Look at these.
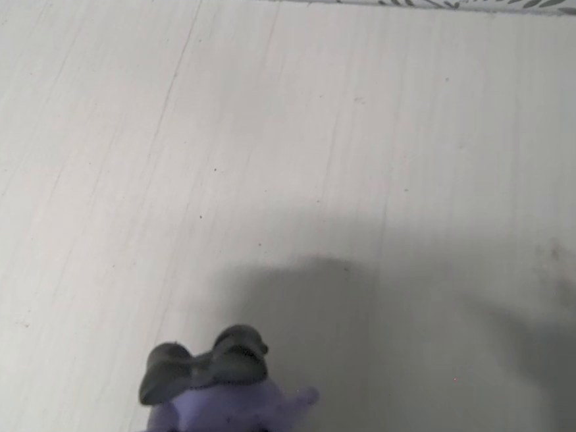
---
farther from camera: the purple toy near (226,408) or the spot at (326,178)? spot at (326,178)
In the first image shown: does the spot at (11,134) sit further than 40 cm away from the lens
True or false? False.
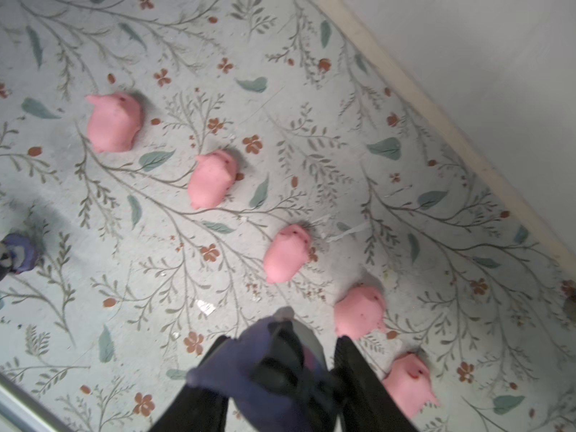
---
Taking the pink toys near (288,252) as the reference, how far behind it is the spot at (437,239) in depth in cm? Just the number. 3.7
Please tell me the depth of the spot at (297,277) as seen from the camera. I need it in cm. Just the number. 21.8
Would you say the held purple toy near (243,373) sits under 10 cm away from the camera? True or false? True.
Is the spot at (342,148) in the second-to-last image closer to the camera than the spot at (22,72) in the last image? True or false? True.
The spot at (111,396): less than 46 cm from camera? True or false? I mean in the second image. True.
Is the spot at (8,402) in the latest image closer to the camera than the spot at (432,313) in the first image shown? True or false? False.
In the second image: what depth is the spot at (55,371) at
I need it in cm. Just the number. 20.2
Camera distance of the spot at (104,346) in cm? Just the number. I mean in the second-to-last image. 14.0
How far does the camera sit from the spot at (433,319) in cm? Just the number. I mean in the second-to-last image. 14.0
